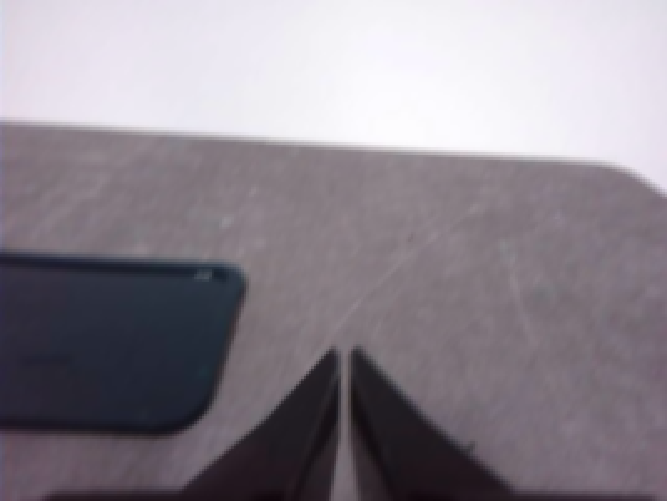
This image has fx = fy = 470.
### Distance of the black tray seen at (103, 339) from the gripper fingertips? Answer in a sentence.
The gap from the gripper tips to the black tray seen at (103, 339) is around 9.7 inches.

